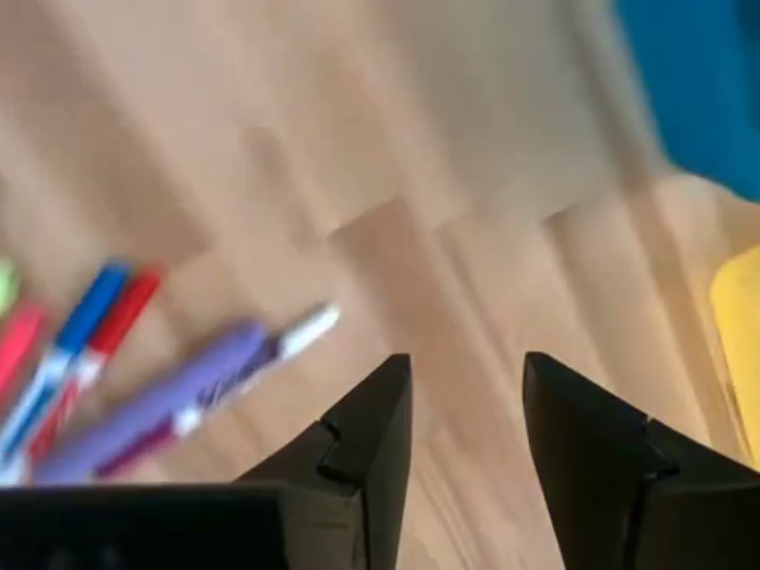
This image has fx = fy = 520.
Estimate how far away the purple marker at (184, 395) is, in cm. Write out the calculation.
Actual size ≈ 2.7 cm
Edge pixels: (169, 373), (201, 420)
Size in pixels = √((201 - 169)² + (420 - 373)²) = 57 px
Distance from the camera = focal length · actual size / size in pixels = 520 · 2.7 / 57 = 24.6 cm
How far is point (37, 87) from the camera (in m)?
0.200
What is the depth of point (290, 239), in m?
0.236
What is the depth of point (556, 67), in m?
0.235
